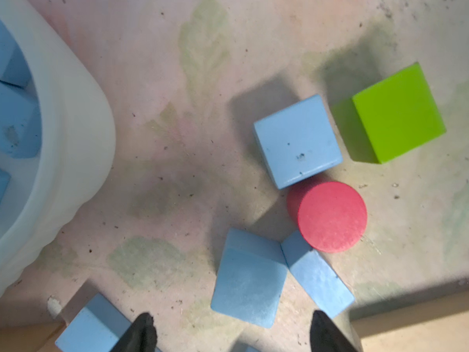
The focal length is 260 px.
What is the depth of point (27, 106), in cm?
12.9
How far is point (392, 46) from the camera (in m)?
0.131
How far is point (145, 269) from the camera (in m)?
0.148
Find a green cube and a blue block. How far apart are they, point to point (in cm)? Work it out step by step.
Green cube: pixel (389, 119), depth ≈ 10.7 cm
Blue block: pixel (295, 137), depth ≈ 11.1 cm
Offset in the image plane ≈ 3.8 cm
Depth offset = 11.1 - 10.7 = 0.4 cm
Distance = √(offset in the image plane² + depth offset²) = √(3.8² + 0.4²) = 3.8 cm
